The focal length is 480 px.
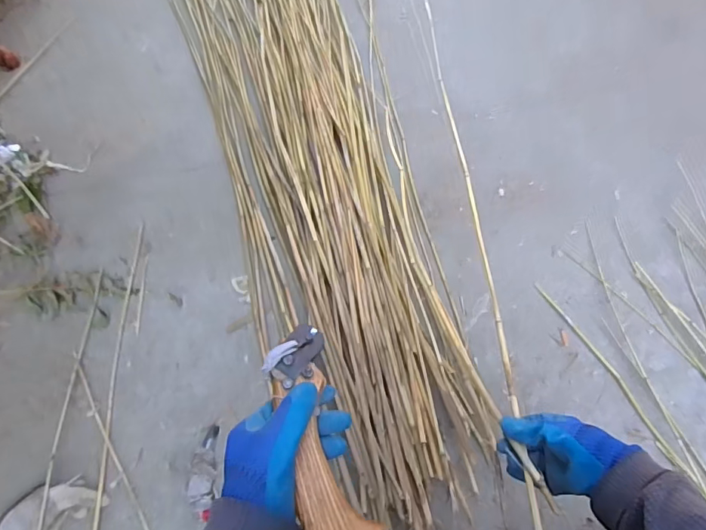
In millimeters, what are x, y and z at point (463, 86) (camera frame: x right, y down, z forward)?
(330, -517, 1413)

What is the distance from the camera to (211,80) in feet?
4.81

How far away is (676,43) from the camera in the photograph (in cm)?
147.7

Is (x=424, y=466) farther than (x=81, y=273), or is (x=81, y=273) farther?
(x=81, y=273)

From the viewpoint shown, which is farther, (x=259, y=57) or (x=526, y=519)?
(x=259, y=57)

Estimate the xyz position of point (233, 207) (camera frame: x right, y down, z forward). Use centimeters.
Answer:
(-28.9, -13.9, 124.1)

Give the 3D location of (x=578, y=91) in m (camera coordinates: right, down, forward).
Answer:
(0.677, -0.514, 1.412)

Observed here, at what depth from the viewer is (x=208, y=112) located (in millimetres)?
1427

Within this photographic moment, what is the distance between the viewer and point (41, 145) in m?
1.37

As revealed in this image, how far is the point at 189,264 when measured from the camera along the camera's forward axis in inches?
45.07

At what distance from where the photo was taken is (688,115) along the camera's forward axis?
129.3 centimetres

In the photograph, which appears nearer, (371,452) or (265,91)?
(371,452)

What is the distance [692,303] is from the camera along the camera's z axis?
958 millimetres

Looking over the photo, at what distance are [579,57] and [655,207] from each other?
0.67 m

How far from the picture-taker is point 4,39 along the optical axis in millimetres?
1634

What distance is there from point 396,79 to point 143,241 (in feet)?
2.77

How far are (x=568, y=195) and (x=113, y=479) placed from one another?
1.14m

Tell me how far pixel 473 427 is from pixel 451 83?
3.238ft

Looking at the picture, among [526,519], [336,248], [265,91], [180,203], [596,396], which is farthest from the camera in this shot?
[265,91]

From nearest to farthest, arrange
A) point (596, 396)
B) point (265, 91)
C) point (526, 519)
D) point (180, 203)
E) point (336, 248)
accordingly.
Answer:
1. point (526, 519)
2. point (596, 396)
3. point (336, 248)
4. point (180, 203)
5. point (265, 91)

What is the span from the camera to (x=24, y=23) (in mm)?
1673

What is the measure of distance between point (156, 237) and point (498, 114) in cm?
95.8

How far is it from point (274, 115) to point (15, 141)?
68.1 centimetres
